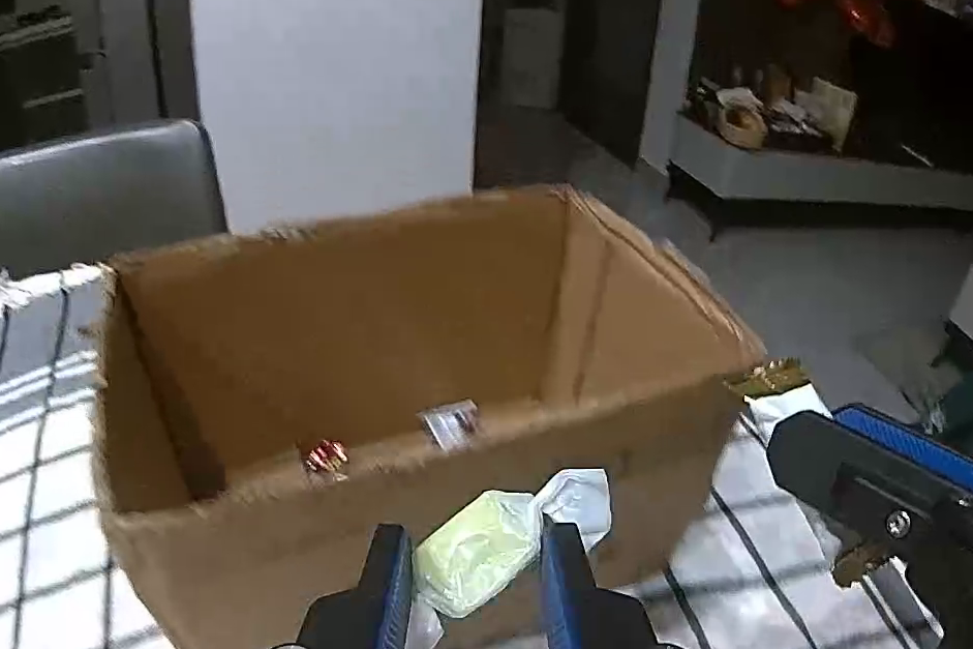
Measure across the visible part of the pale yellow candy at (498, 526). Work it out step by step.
True size ≈ 1.8 cm
Opposite edges: (481, 494), (523, 571)
Size in pixels = √((523 - 481)² + (571 - 494)²) = 88 px
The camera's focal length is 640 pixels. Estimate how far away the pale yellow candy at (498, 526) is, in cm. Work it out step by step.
Depth = focal length × true size / size in pixels = 640 × 1.8 / 88 = 13.1 cm
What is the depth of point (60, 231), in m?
0.54
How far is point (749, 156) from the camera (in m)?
2.01
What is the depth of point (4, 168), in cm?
51.2
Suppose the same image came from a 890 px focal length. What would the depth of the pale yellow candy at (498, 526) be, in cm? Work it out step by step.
Depth = focal length × true size / size in pixels = 890 × 1.8 / 88 = 18.2 cm
